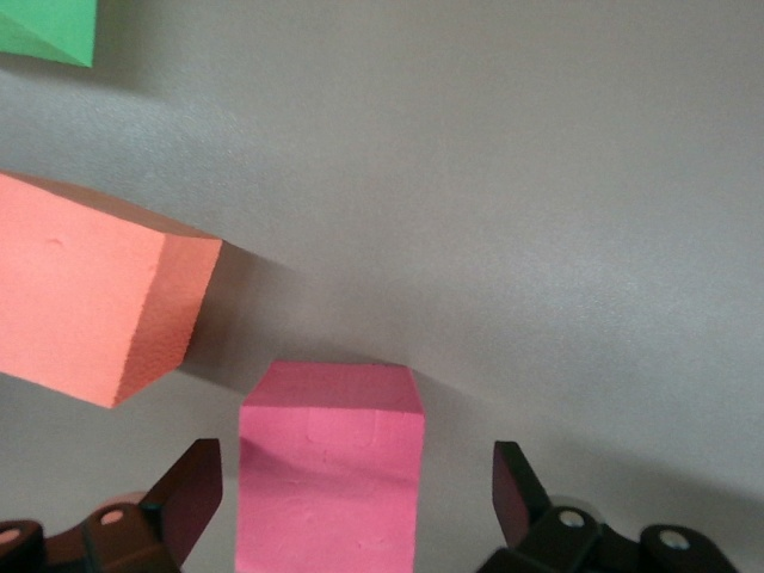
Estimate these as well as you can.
> From the middle of the image, which direction, right or left, should a sideways sweep go so that it meets the orange-red cube at [84, 300] on its way to the border?
Left
> If image x increased to the left instead, would the x of the orange-red cube at [84, 300] minus the x of the loose pink cube at [336, 412] be negative or positive?
Positive
> A graduated filter darkens the photo progressively toward its top edge. Which of the loose pink cube at [336, 412] or the orange-red cube at [84, 300] gets darkened more?
The orange-red cube
> Cropping slivers off the image's lower edge, which object is lost sooner, the loose pink cube at [336, 412] or the orange-red cube at [84, 300]?
The loose pink cube
